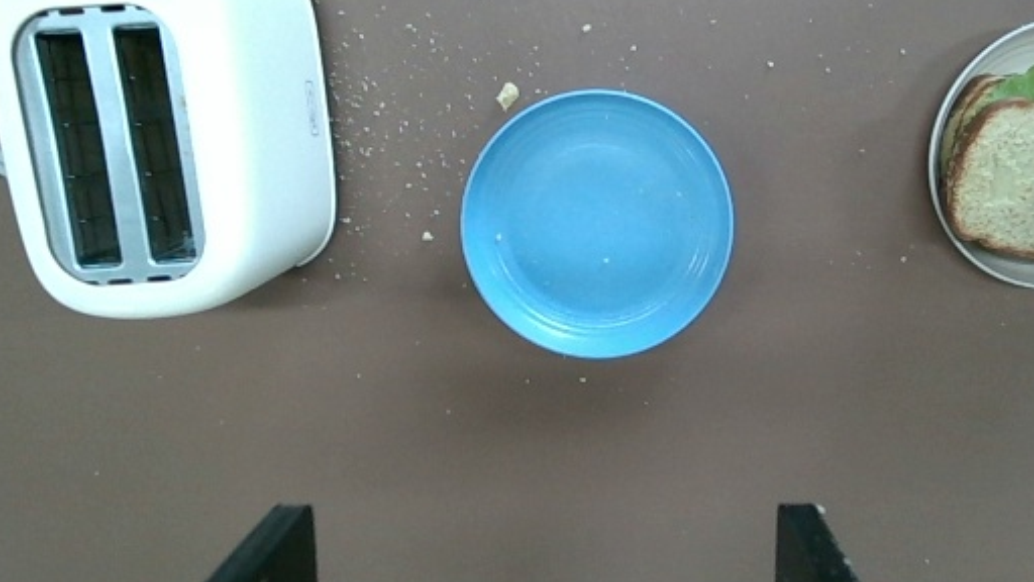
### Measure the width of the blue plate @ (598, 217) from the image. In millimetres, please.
approx. 198 millimetres

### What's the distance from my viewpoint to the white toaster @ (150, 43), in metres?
approx. 0.435 metres

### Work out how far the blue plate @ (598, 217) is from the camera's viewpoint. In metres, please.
approx. 0.586 metres

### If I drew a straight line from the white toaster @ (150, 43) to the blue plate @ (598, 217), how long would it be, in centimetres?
approx. 30.9 centimetres

